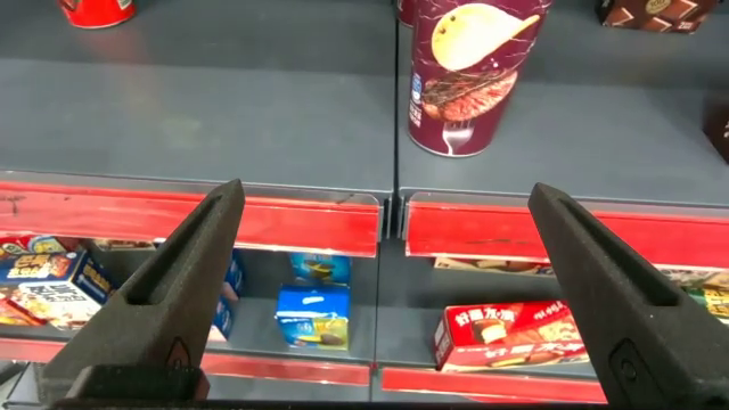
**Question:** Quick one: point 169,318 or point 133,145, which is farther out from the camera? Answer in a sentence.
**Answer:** Measured from the camera, the farther of point 133,145 and point 169,318 is point 133,145.

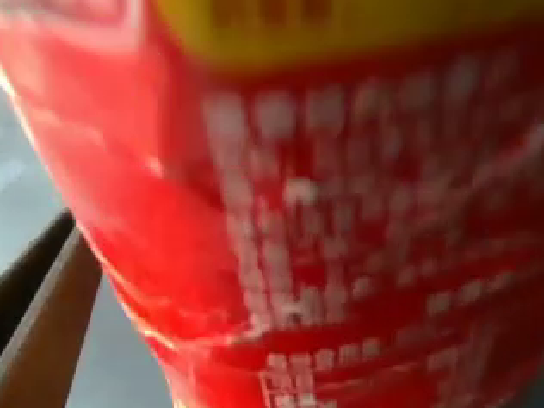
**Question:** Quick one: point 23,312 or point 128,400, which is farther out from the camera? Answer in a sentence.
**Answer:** Measured from the camera, the farther of point 128,400 and point 23,312 is point 128,400.

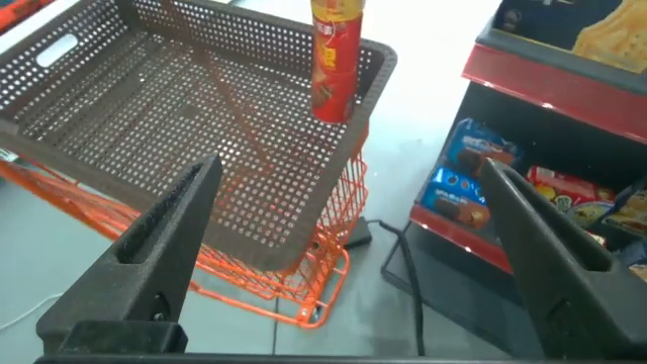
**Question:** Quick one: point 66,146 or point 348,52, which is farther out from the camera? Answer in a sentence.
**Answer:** Measured from the camera, the farther of point 348,52 and point 66,146 is point 66,146.

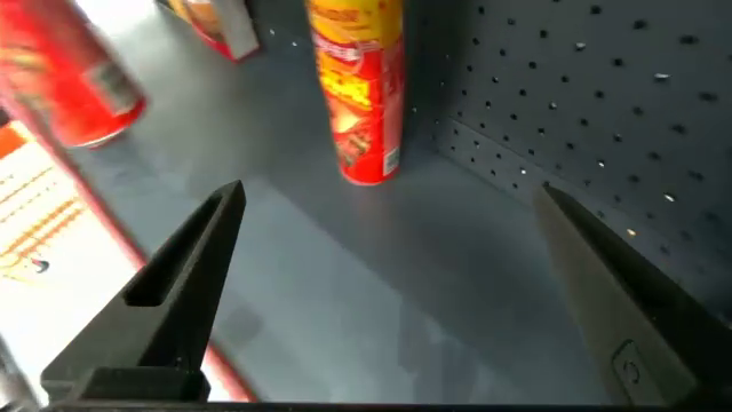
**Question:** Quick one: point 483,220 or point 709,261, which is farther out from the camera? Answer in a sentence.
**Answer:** Measured from the camera, the farther of point 709,261 and point 483,220 is point 483,220.

